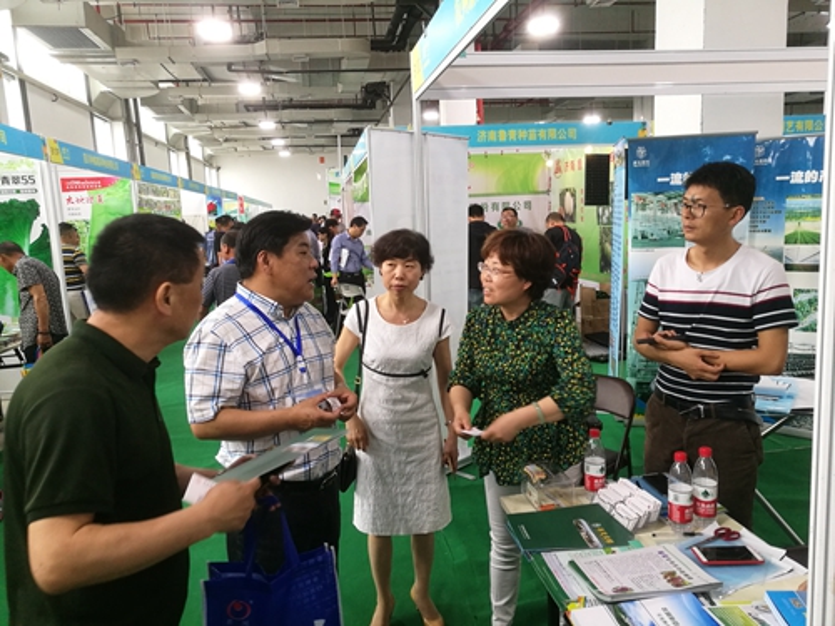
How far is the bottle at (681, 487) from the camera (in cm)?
179.9
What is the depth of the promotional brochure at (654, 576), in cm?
158.8
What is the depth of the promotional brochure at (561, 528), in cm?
185.0
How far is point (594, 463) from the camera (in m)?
2.00
